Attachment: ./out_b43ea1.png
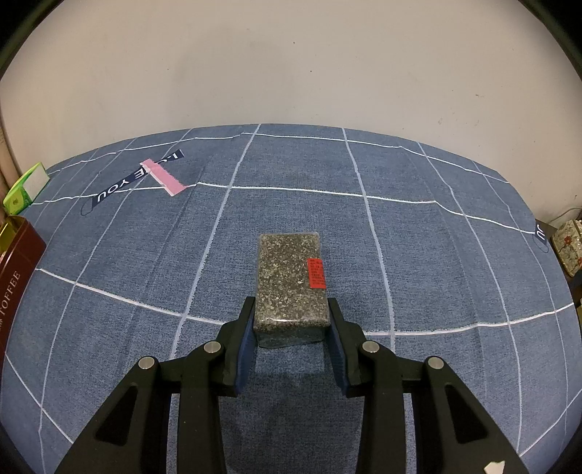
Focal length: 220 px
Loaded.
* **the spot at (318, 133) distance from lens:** 28.2 centimetres
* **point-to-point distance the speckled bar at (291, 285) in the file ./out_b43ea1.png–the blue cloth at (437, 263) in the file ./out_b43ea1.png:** 12.2 centimetres
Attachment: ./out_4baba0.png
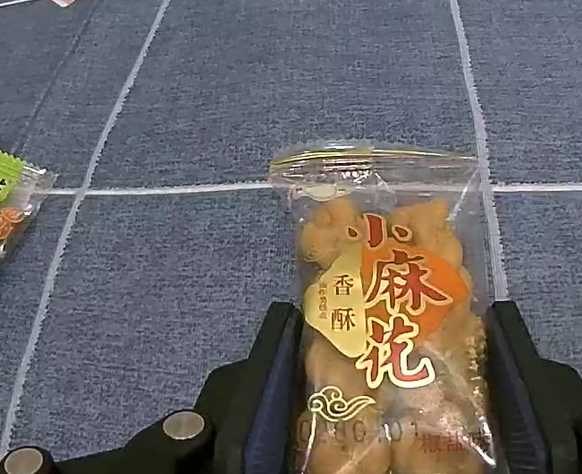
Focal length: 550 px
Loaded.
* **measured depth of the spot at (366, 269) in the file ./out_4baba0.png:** 11.5 centimetres
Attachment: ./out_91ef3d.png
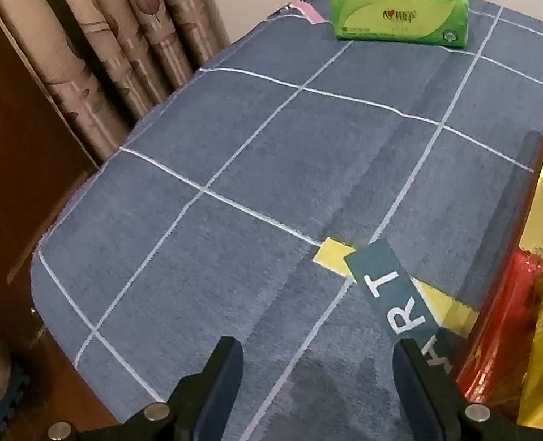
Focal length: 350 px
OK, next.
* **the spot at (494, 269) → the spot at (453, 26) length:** 24.2 centimetres
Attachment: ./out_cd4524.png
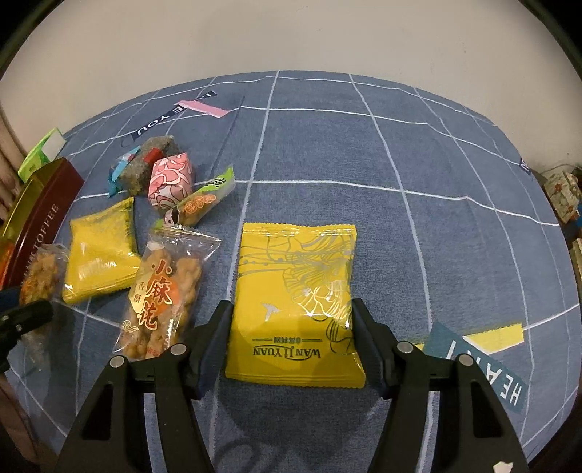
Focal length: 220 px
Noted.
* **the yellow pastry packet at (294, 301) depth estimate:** 10.8 centimetres
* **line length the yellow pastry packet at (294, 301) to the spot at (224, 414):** 7.7 centimetres
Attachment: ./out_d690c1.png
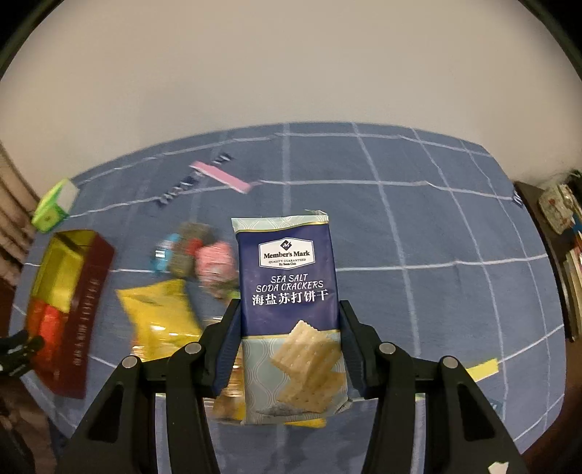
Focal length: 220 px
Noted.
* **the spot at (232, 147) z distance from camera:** 34.9 centimetres
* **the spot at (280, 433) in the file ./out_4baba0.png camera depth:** 9.3 centimetres
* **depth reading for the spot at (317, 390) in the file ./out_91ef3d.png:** 15.4 centimetres
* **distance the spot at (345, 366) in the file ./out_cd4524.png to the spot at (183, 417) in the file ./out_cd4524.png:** 8.0 centimetres
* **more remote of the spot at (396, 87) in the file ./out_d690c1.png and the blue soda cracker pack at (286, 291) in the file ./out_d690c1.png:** the spot at (396, 87) in the file ./out_d690c1.png
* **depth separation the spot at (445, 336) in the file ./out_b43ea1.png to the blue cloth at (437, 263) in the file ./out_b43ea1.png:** 3.7 centimetres
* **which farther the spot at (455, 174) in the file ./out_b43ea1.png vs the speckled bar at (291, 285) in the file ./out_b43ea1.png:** the spot at (455, 174) in the file ./out_b43ea1.png
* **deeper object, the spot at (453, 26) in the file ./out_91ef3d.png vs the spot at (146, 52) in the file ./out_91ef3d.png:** the spot at (146, 52) in the file ./out_91ef3d.png
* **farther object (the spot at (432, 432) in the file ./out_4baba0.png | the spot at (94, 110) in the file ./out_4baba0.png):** the spot at (94, 110) in the file ./out_4baba0.png
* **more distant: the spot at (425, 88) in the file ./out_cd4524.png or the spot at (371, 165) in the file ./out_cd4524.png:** the spot at (425, 88) in the file ./out_cd4524.png
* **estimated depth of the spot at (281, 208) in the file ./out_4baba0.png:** 15.5 centimetres
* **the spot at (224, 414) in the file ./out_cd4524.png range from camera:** 9.4 centimetres
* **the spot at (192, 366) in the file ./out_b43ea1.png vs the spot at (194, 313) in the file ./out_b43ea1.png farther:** the spot at (194, 313) in the file ./out_b43ea1.png
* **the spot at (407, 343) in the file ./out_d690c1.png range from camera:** 17.3 centimetres
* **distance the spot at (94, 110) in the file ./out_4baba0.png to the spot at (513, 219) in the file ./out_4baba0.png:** 14.9 centimetres
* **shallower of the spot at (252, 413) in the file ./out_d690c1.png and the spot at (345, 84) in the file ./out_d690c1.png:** the spot at (252, 413) in the file ./out_d690c1.png
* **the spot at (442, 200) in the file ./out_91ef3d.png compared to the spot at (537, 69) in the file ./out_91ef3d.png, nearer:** the spot at (442, 200) in the file ./out_91ef3d.png
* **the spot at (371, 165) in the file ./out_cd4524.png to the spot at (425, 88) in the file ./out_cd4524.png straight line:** 32.4 centimetres
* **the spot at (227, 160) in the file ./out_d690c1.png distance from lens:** 32.8 centimetres
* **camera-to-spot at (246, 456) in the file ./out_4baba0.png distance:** 7.6 centimetres
